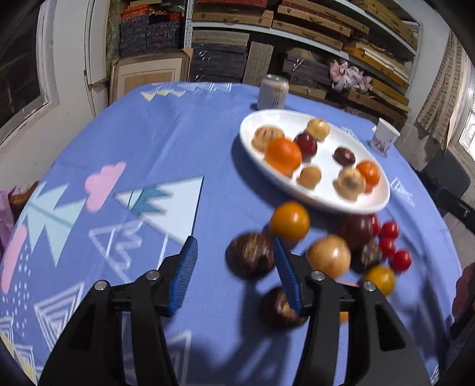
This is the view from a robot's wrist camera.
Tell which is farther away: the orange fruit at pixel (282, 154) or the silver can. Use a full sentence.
Seen from the camera, of the orange fruit at pixel (282, 154) and the silver can the further one is the silver can.
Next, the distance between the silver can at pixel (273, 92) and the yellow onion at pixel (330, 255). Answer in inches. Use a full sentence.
Between the silver can at pixel (273, 92) and the yellow onion at pixel (330, 255), the distance is 13.5 inches.
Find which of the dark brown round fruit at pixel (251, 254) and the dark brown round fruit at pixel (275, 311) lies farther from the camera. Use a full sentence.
Depth comparison of the dark brown round fruit at pixel (251, 254) and the dark brown round fruit at pixel (275, 311): the farther is the dark brown round fruit at pixel (251, 254).
